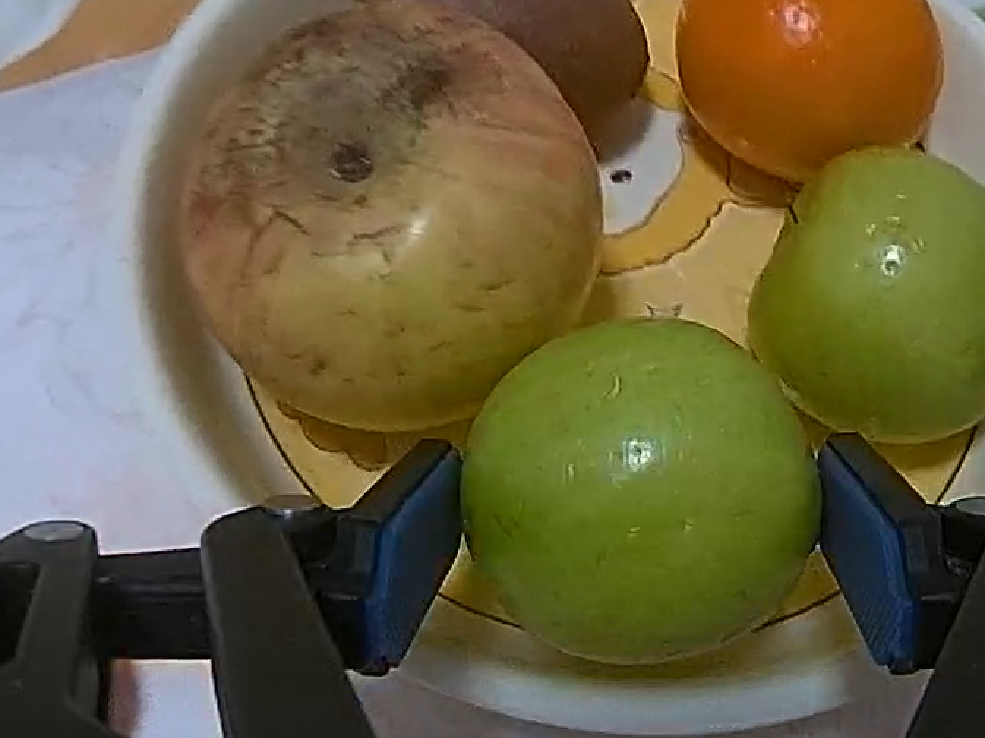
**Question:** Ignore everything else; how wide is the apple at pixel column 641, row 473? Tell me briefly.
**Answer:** 4.6cm

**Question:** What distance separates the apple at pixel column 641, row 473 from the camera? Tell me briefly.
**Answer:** 12.9cm from the camera.

